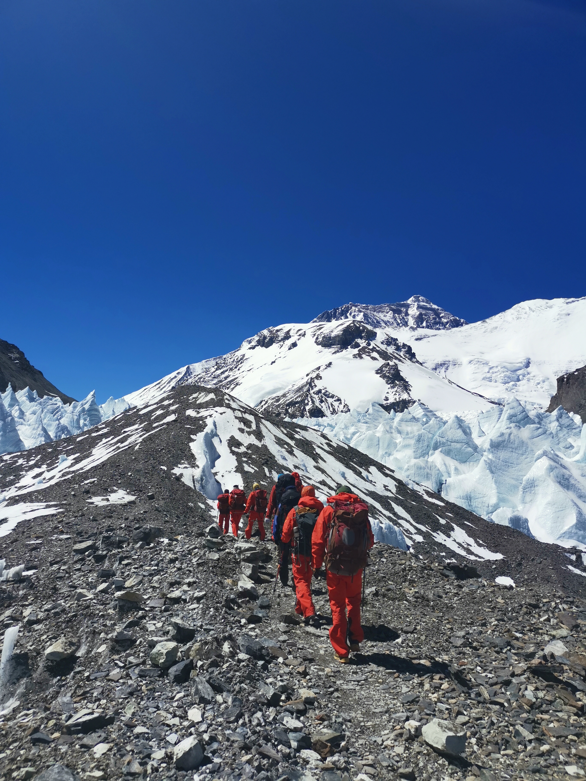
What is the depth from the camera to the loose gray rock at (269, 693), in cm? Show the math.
Edge pixels: (258, 685), (279, 702)
Physical size across the line of sight ≈ 35.5 cm
Size in the image = √((279 - 258)² + (702 - 685)²) = 27 px
Focal length ≈ 410 px
Distance = focal length · physical size / size in the image = 410 · 35.5 / 27 = 539.1 cm
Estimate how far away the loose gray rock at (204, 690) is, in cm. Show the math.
Edge pixels: (200, 676), (200, 704)
Physical size across the line of sight ≈ 35.1 cm
Size in the image = 704 - 676 = 28 px
Distance = focal length · physical size / size in the image = 410 · 35.1 / 28 = 514.0 cm
